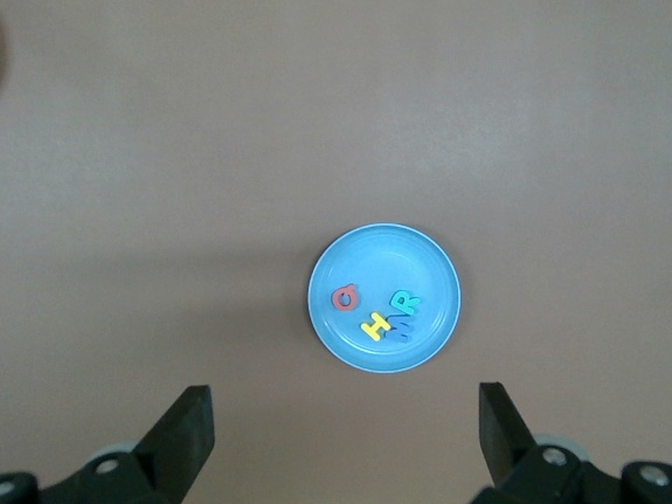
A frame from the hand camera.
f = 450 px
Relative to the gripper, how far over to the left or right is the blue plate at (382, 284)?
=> Right 2.3 cm.
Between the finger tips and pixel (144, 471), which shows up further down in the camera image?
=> Pixel (144, 471).
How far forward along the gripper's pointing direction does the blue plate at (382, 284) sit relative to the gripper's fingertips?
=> Approximately 43.4 cm.
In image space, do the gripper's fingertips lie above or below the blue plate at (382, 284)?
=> Below.
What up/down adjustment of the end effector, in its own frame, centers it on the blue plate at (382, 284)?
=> Down 7.0 cm.
